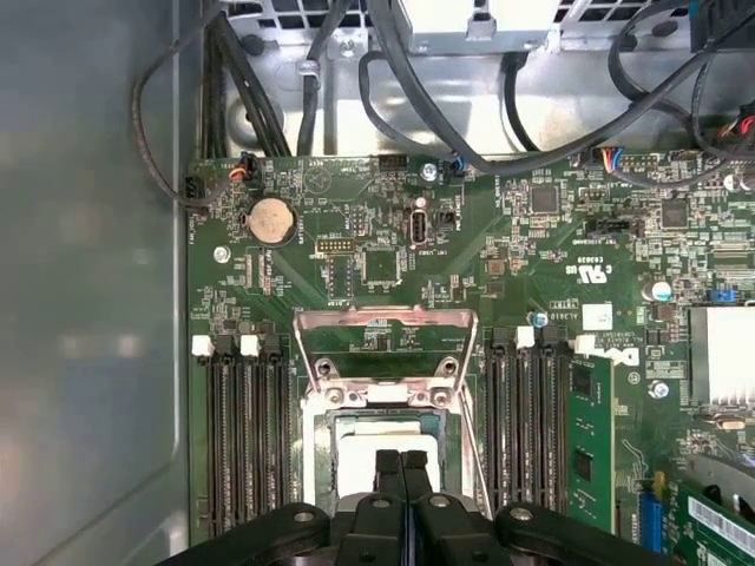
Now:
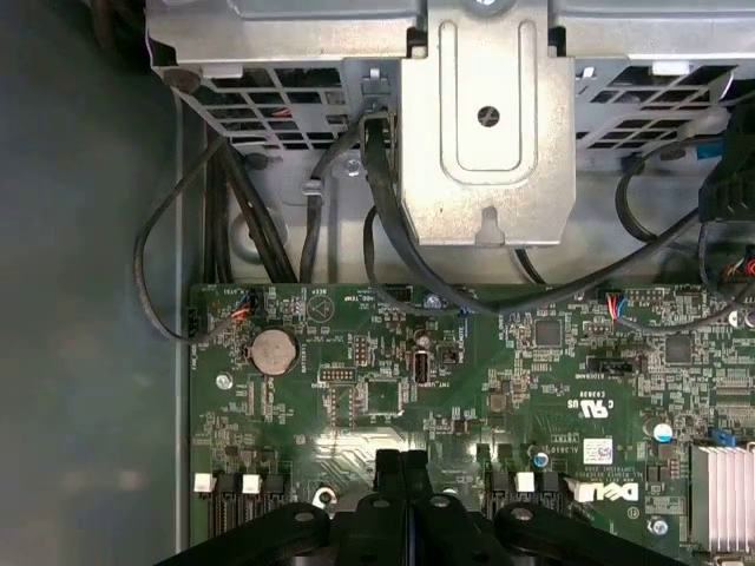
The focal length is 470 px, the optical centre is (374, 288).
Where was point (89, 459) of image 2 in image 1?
[86, 273]
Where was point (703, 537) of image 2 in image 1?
[704, 399]
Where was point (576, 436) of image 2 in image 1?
[575, 302]
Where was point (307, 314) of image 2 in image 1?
[304, 185]
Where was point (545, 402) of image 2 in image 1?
[543, 269]
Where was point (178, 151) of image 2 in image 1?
[175, 24]
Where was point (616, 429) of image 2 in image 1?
[615, 295]
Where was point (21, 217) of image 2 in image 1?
out of view
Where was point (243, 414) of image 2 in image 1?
[241, 287]
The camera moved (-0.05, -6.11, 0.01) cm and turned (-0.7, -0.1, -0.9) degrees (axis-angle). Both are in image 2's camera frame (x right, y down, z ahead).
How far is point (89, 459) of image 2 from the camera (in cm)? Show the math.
In image 1: (86, 273)
Lens distortion: small
With the camera's turn undone = (86, 273) rotated by (0.7, 0.1, 0.9) degrees = (87, 263)
Parallax in y = 263 - 459 = -196 px
Pixels from centre = 263 - 288 = -25 px
Depth = (focal length * move down - pixels from centre * move ahead) / parallax = (470 * (-6.11) - (-25) * 0.01) / (-196) = (-2871.7 - (-0.25)) / (-196) = -2871.45 / (-196) = 14.7 cm
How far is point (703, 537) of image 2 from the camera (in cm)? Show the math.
In image 1: (704, 399)
Lens distortion: small
With the camera's turn undone = (704, 399) rotated by (0.7, 0.1, 0.9) degrees = (703, 398)
Parallax in y = 398 - 537 = -139 px
Pixels from centre = 398 - 288 = 110 px
Depth = (focal length * move down - pixels from centre * move ahead) / parallax = (470 * (-6.11) - 110 * 0.01) / (-139) = (-2871.7 - 1.1) / (-139) = -2872.8 / (-139) = 20.7 cm
